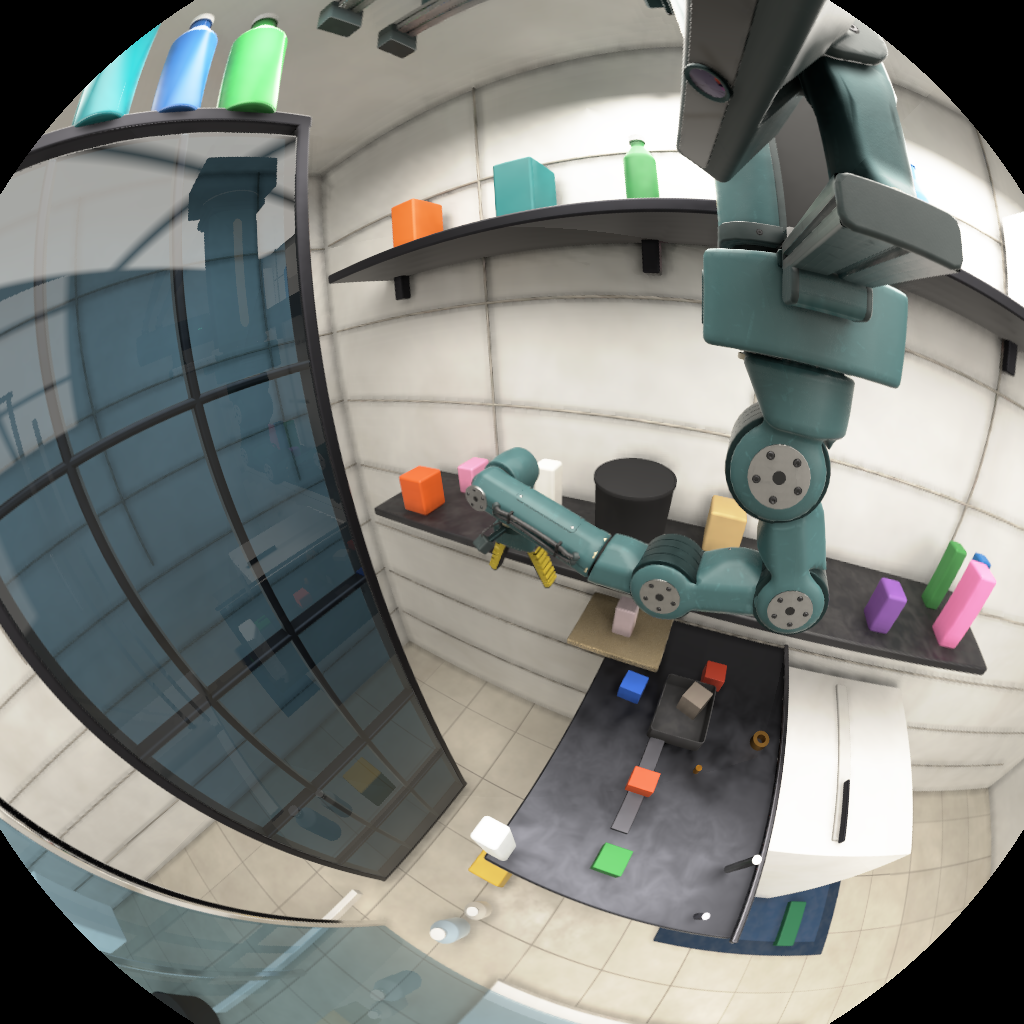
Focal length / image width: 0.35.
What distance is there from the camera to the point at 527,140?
0.584 meters

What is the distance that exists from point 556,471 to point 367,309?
97.2 cm

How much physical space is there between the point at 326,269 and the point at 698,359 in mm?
1412

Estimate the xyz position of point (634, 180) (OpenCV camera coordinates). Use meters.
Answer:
(0.242, -0.654, 0.474)

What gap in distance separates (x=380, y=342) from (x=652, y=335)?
3.047 feet

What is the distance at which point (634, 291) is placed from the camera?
0.693m

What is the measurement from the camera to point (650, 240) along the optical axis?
0.587 meters

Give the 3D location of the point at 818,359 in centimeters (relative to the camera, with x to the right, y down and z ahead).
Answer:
(21.9, -10.9, 17.7)

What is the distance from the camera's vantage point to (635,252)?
64.3 cm

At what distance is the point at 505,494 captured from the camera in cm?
51.5

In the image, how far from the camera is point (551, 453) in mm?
1018

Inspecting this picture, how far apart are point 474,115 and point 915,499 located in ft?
5.062

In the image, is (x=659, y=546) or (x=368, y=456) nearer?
(x=659, y=546)

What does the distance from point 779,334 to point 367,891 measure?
197.8 centimetres

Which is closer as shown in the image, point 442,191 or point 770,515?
point 770,515

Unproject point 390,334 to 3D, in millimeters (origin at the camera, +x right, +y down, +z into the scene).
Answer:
(-423, -619, 1114)

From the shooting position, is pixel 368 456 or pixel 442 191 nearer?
pixel 442 191

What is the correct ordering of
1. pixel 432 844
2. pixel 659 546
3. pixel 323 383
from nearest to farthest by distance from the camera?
pixel 659 546, pixel 323 383, pixel 432 844

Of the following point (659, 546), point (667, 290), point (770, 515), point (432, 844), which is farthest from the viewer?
point (432, 844)

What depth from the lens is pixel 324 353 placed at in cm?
126.4

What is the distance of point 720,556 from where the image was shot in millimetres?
377

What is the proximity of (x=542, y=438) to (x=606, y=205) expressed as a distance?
0.652 m

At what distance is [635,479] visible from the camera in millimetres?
772
